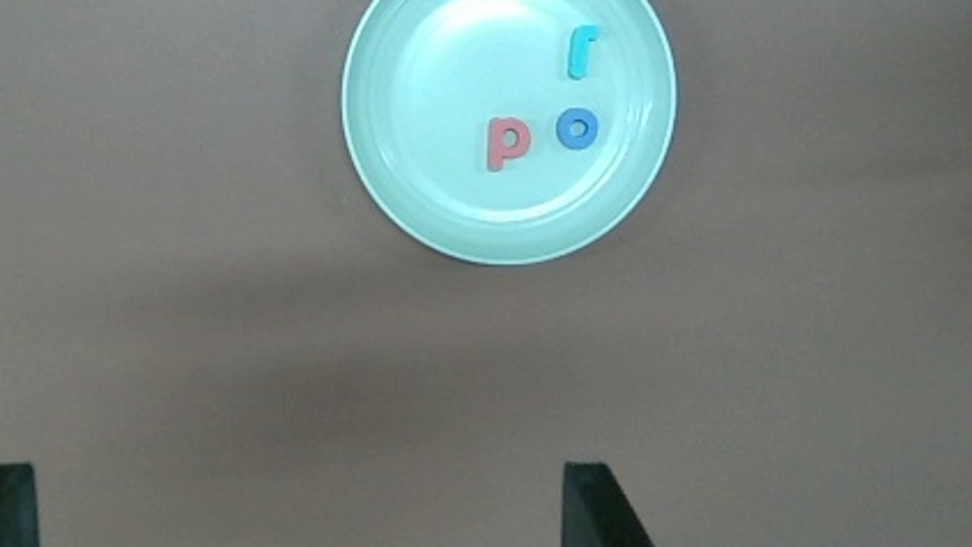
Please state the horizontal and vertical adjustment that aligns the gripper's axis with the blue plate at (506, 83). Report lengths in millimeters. Move 100 mm right and 66 mm up.
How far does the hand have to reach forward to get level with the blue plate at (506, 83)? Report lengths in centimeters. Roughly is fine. 39 cm along the approach axis.
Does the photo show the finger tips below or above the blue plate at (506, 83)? In the photo, the finger tips are below the blue plate at (506, 83).
